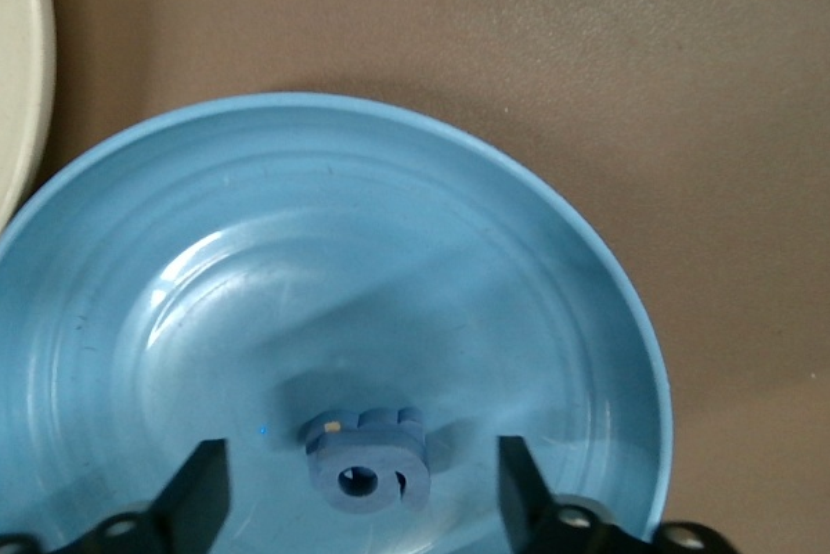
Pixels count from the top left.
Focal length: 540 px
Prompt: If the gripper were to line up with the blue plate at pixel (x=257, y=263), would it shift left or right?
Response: left

